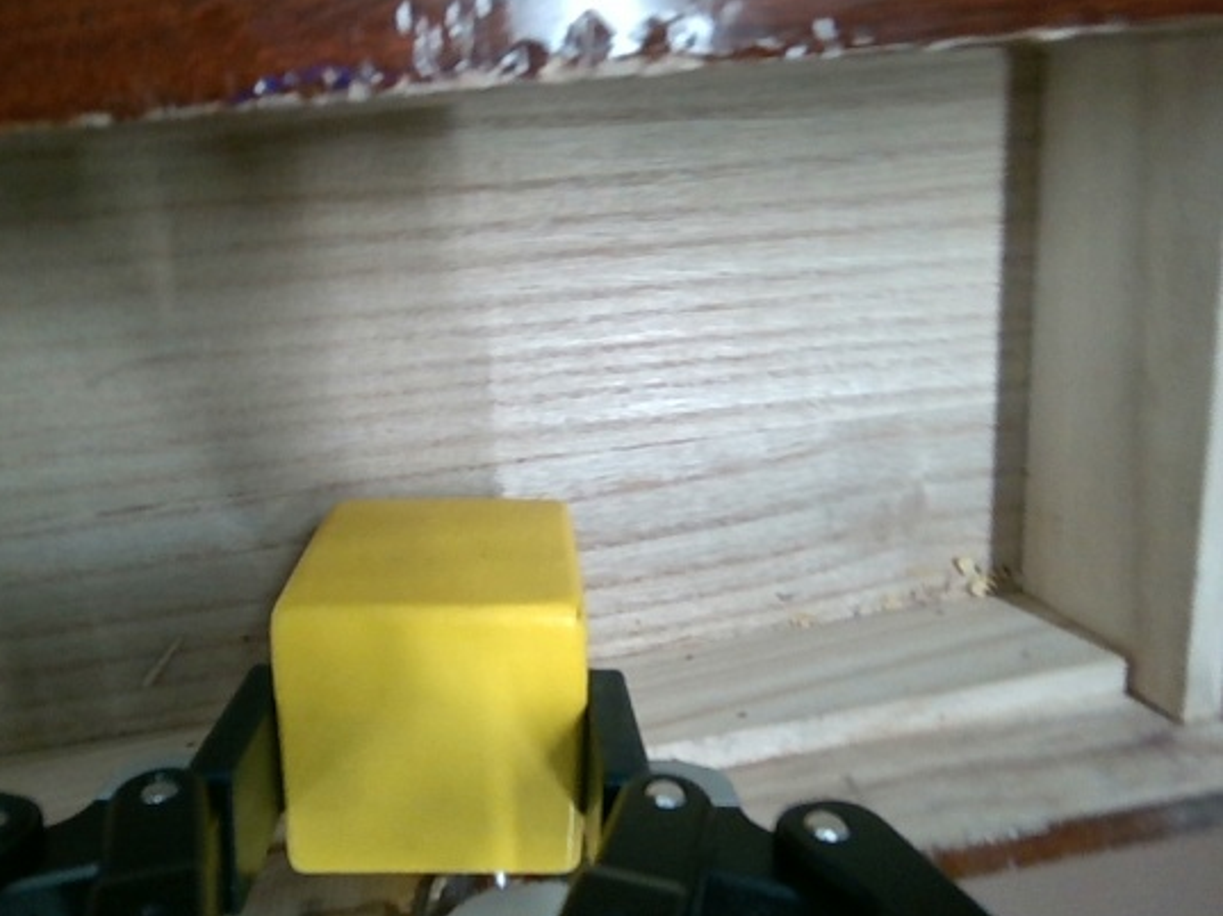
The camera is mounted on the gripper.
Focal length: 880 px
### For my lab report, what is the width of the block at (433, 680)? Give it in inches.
approx. 1.9 inches

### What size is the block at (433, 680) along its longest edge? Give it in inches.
approx. 2.8 inches

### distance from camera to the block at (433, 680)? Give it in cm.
approx. 13.9 centimeters

